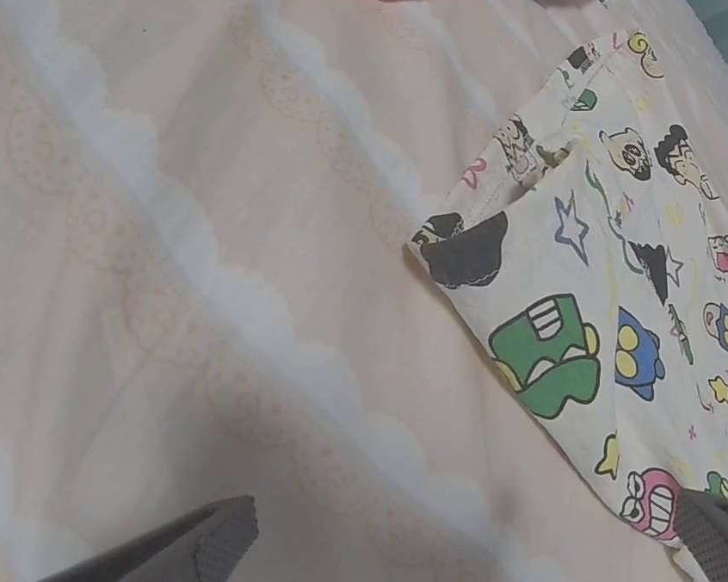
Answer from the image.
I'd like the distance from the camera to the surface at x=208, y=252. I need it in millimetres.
119
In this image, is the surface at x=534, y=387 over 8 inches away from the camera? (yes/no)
no
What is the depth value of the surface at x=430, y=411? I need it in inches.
5.5
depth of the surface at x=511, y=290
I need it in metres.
0.139
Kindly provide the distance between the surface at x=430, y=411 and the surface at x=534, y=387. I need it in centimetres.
4.2
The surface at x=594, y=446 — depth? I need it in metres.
0.157
